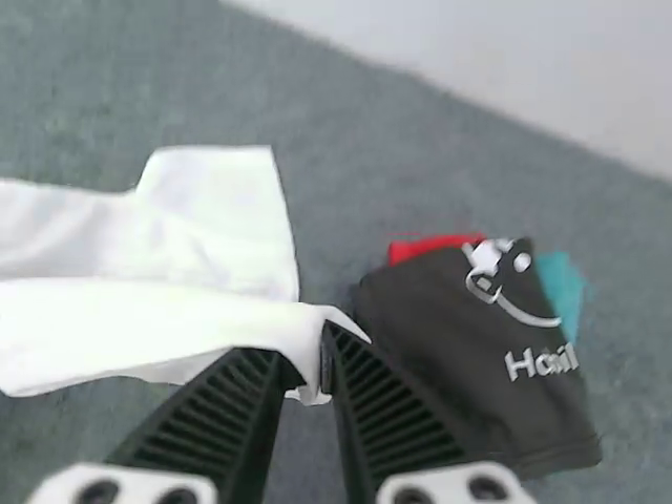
Where along the depth axis is the dark shirt at pixel (x=482, y=345), counting from the camera? 341 mm.
Where along the depth axis is the surface at (x=104, y=195), counting from the camera? 356 mm.
Where along the depth axis is the surface at (x=228, y=225), counting from the camera? 379 mm.
